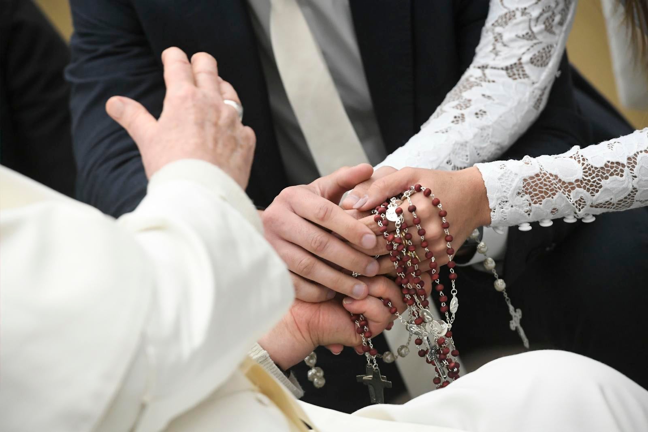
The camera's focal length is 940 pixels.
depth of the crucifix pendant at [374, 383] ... 90.2 centimeters
